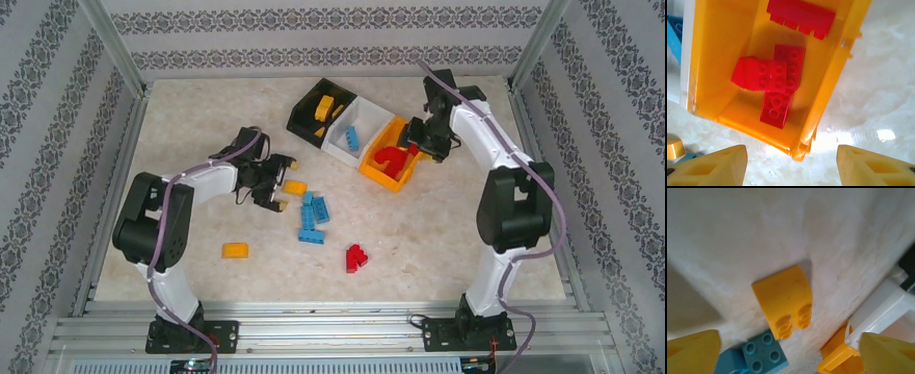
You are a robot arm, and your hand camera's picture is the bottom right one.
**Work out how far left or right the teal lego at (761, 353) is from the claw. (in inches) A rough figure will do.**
1 left

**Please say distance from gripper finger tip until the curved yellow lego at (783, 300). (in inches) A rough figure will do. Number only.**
1

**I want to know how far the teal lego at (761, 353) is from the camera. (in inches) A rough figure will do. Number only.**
5

